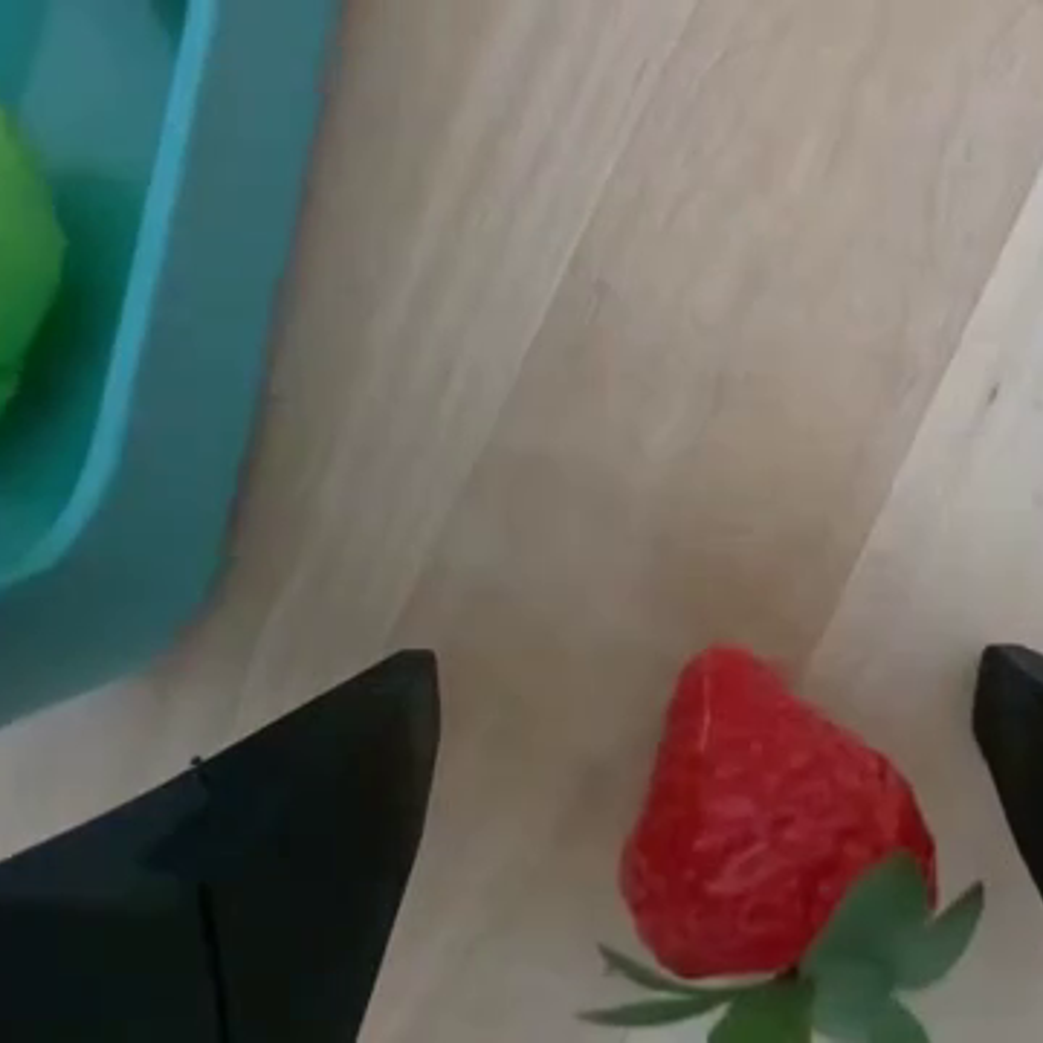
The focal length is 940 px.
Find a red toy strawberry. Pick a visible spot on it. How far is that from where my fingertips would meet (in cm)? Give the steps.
Where the fingertips would meet: pixel (710, 687), depth ≈ 10.9 cm
Red toy strawberry: pixel (777, 859), depth ≈ 8.5 cm
Forward = object depth - fingertip depth = 8.5 - 10.9 = -2.4 cm
Right of the fingertips ≈ 0.4 cm
Down from the fingertips ≈ 1.2 cm
Total distance = √(forward² + right² + down²) = √((-2.4)² + 0.4² + 1.2²) = 2.7 cm
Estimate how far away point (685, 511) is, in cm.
11.5
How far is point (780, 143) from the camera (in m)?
0.115
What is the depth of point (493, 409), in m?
0.117
